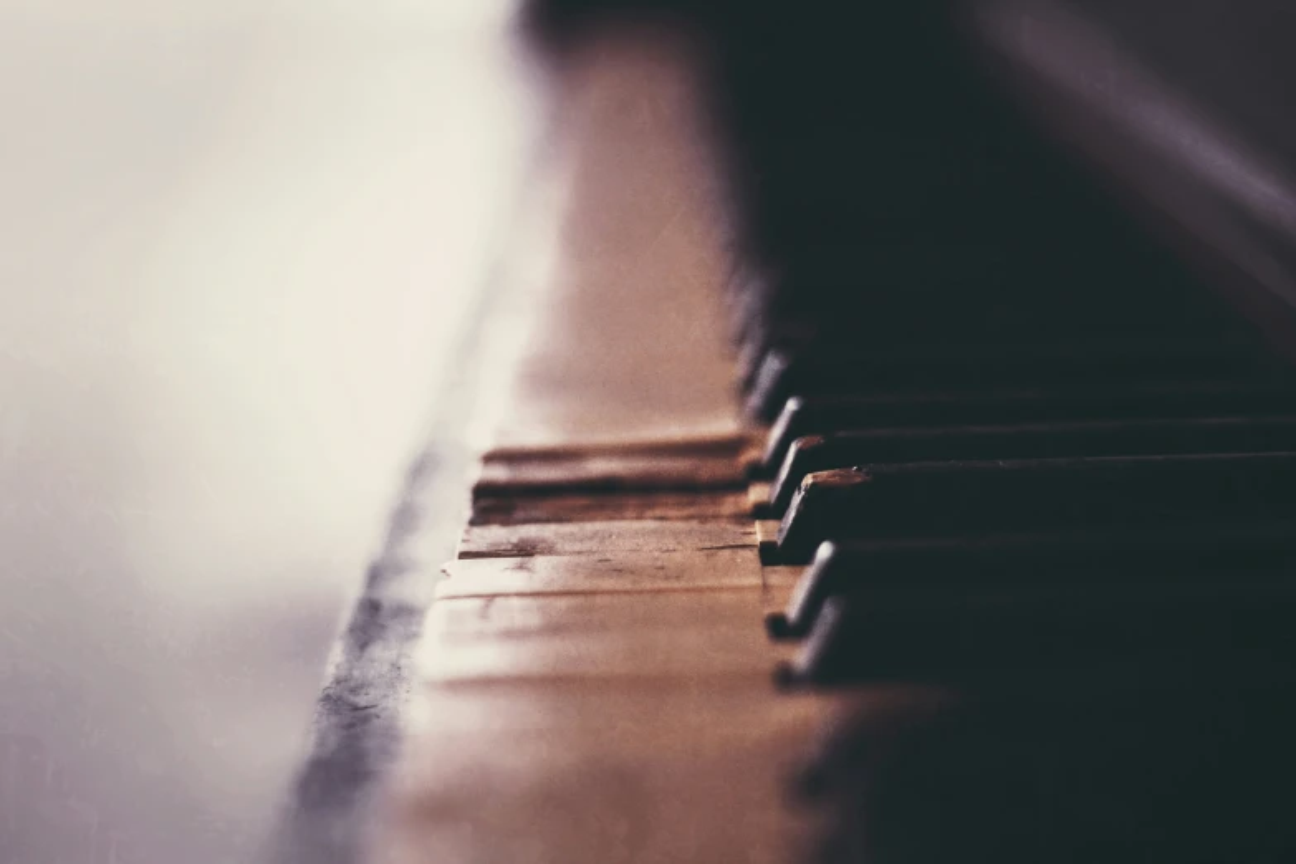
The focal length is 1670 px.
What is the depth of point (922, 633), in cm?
23.1
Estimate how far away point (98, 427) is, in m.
0.26
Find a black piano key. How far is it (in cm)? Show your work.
Location: (985, 373)
Edge pixels: (752, 378), (1268, 368)
Apparent size = √((1268 − 752)² + (378 − 368)²) = 516 px
Physical size ≈ 9.0 cm
Distance = focal length × physical size ÷ apparent size = 1670 × 9.0 ÷ 516 = 29.1 cm
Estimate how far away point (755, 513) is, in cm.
26.3
